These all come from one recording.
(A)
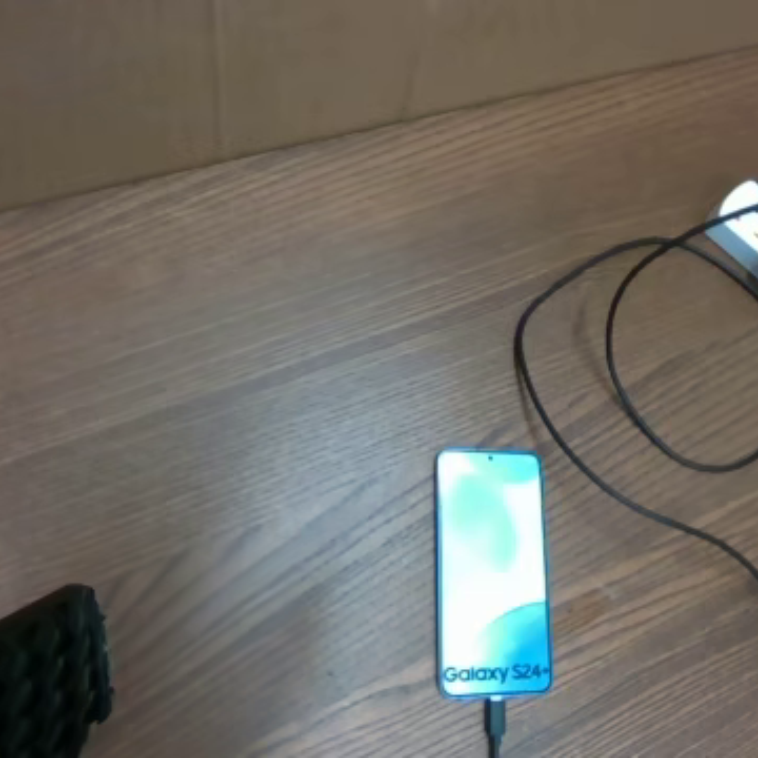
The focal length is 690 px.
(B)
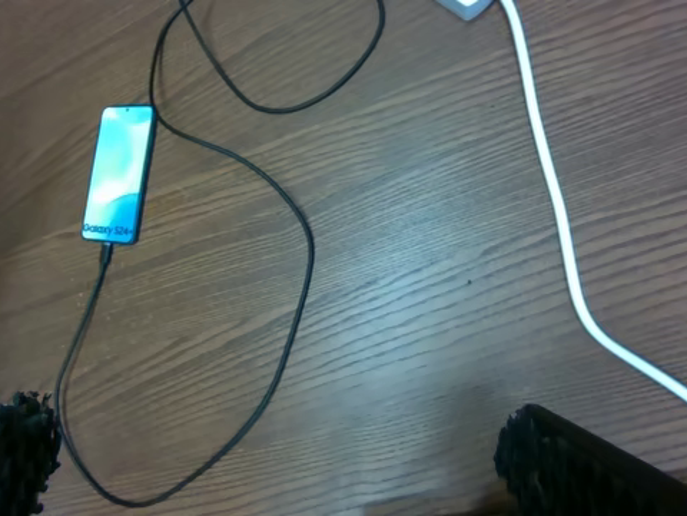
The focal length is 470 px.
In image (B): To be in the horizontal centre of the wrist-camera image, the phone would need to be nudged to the right.
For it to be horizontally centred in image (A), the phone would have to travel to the left.
